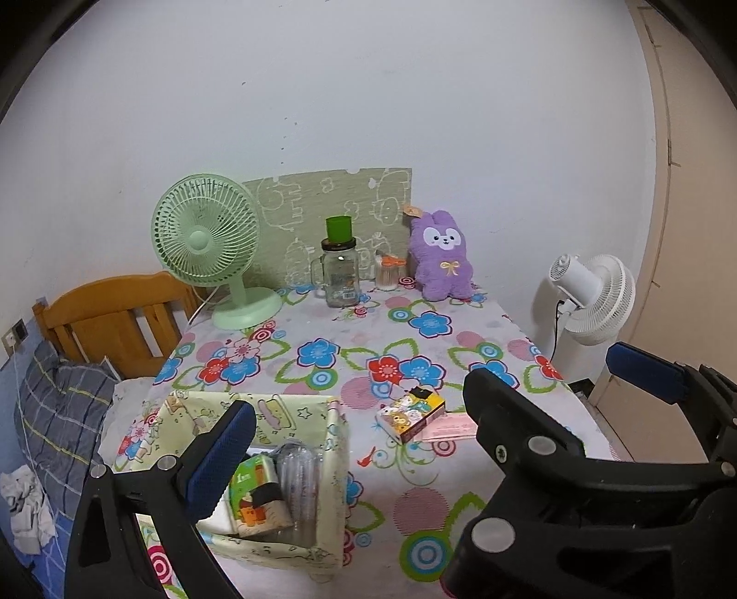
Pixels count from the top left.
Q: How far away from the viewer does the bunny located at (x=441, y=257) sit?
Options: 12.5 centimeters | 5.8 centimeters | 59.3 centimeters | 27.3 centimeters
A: 59.3 centimeters
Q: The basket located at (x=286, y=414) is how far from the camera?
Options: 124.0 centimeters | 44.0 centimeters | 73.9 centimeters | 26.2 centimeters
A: 26.2 centimeters
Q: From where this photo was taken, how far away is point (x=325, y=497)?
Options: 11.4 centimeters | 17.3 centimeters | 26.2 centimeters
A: 17.3 centimeters
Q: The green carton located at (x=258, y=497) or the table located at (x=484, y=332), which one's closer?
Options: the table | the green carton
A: the green carton
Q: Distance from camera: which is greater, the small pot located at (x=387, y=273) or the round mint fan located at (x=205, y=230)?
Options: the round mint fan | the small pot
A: the small pot
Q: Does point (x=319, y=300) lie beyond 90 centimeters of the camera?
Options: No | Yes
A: No
